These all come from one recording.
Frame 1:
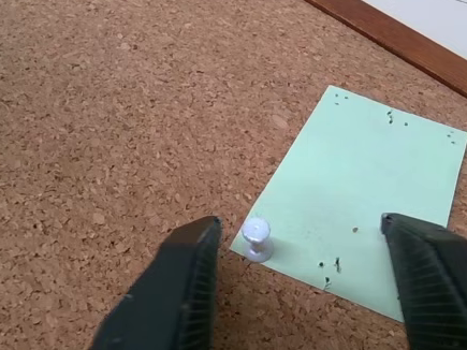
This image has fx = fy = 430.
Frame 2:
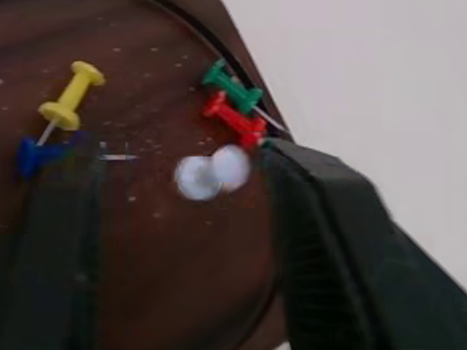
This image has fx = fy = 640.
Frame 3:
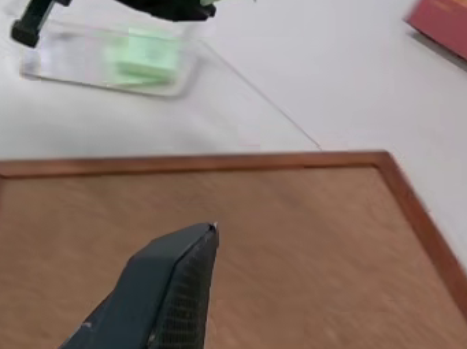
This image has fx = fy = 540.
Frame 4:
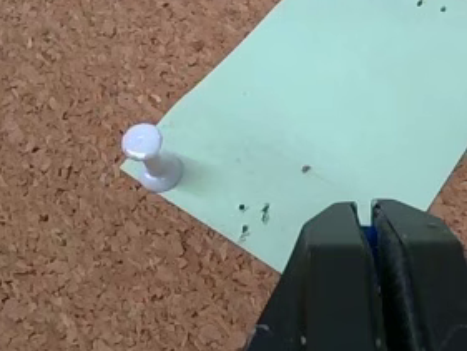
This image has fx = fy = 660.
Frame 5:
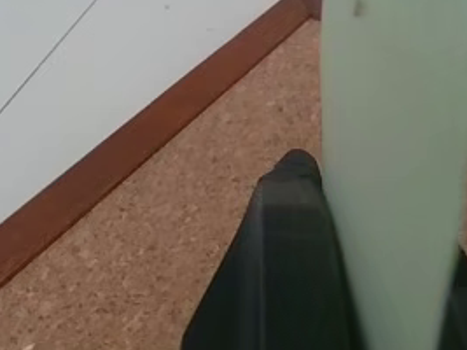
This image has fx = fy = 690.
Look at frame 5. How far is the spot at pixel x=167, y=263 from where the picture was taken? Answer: Approximately 19.2cm.
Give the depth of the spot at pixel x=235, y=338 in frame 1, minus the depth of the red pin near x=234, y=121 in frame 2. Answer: -5.1cm.
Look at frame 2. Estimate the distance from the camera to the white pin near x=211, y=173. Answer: Approximately 12.9cm.
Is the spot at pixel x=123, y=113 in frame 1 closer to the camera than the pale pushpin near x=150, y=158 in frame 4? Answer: No.
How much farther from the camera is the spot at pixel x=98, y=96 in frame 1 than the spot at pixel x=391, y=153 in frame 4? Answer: 2.4cm.
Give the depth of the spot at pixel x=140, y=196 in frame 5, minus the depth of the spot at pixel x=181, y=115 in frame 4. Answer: 8.8cm.
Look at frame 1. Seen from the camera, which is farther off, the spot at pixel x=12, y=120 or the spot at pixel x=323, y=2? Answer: The spot at pixel x=323, y=2.
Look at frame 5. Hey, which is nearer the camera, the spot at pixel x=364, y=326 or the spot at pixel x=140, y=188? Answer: The spot at pixel x=364, y=326.
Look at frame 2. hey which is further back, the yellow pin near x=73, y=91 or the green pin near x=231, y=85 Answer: The green pin.
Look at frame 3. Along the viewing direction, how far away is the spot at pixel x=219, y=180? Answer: Approximately 36.7cm.
